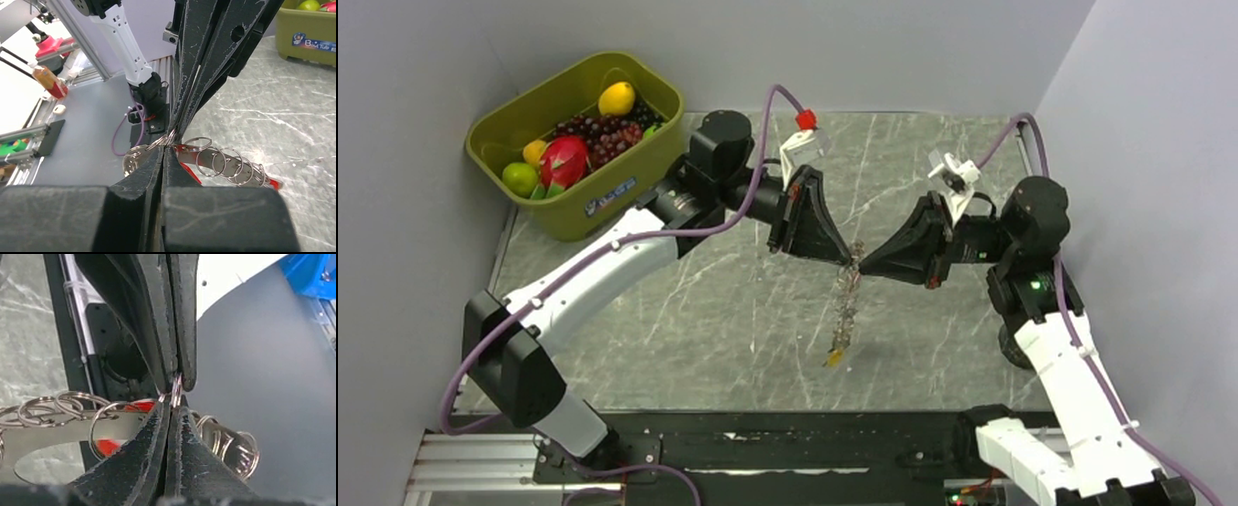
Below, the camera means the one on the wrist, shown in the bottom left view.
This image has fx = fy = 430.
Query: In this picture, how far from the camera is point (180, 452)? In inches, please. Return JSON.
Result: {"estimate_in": 4}
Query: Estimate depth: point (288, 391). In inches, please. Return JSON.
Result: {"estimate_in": 28}
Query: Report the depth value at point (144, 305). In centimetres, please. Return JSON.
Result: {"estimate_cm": 15}
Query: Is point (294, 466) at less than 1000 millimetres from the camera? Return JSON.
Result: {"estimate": true}
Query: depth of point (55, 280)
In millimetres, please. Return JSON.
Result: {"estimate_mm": 620}
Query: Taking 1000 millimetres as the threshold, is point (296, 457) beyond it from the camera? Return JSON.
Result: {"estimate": false}
